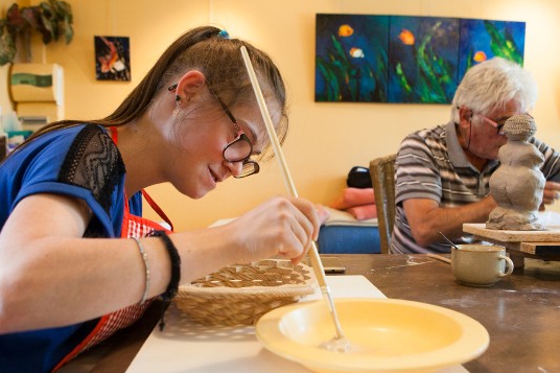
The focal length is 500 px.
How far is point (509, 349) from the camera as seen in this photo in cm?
72

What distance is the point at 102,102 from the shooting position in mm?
4200

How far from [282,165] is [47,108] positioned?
12.3 feet

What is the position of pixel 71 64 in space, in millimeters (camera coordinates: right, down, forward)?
(-1698, -997, 4155)

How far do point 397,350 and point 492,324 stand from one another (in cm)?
23

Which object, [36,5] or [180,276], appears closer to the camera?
[180,276]

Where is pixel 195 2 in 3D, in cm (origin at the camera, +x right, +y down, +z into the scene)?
(-69, -151, 416)

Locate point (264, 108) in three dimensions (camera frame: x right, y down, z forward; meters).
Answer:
(-0.02, -0.13, 0.83)

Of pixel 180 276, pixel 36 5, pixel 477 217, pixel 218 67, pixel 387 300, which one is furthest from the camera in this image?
pixel 36 5

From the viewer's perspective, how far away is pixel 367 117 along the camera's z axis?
421cm

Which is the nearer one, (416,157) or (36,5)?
(416,157)

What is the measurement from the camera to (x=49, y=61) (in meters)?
4.15

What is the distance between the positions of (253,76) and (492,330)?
574 mm

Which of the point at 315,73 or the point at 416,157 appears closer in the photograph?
the point at 416,157

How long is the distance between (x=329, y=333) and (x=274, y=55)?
3686 mm

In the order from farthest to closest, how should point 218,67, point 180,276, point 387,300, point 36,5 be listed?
1. point 36,5
2. point 218,67
3. point 387,300
4. point 180,276

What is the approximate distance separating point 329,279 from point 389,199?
1246mm

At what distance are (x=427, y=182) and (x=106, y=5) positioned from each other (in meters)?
3.31

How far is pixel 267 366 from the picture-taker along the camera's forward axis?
2.17ft

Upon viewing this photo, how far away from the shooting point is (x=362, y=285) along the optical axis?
1.13m

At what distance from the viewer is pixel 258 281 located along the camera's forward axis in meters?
0.97

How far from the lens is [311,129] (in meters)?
4.24

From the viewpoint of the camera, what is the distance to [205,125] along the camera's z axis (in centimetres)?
98
